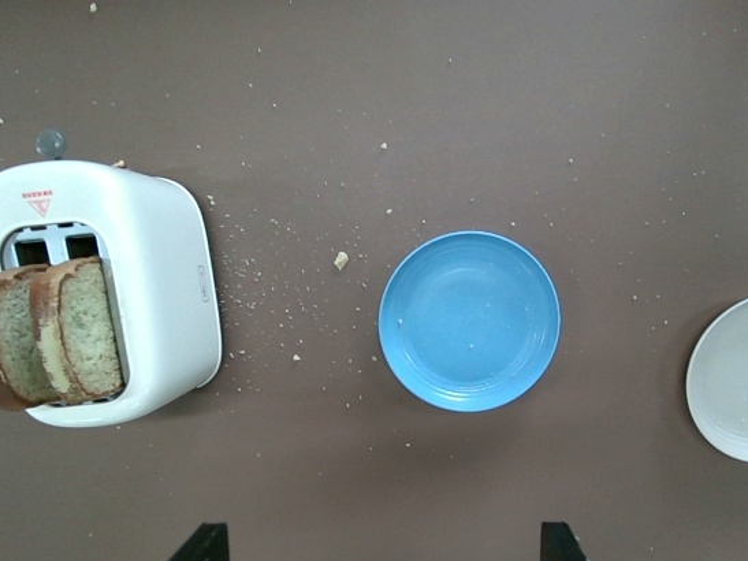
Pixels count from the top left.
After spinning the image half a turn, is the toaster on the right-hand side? yes
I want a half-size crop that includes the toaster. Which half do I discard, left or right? right
